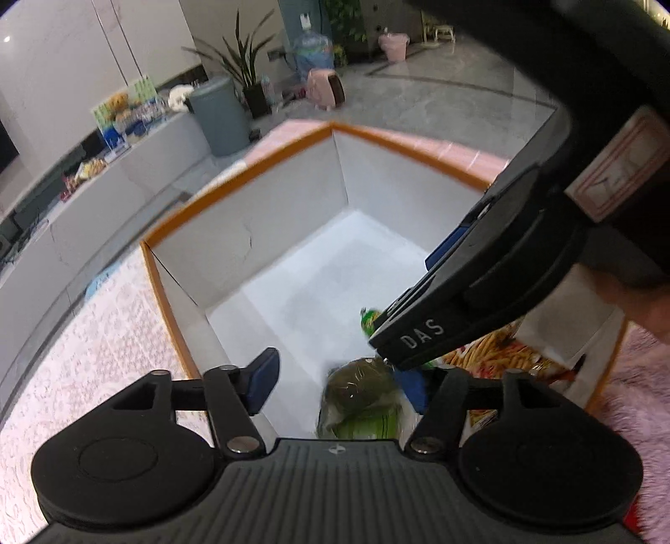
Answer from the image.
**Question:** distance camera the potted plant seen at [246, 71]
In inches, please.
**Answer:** 58.7 inches

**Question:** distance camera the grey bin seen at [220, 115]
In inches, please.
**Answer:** 50.1 inches

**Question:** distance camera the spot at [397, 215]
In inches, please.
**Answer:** 11.4 inches

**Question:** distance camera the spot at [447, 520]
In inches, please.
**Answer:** 1.6 inches

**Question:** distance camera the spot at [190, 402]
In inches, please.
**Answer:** 3.3 inches

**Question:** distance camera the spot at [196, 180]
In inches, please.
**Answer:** 53.6 inches

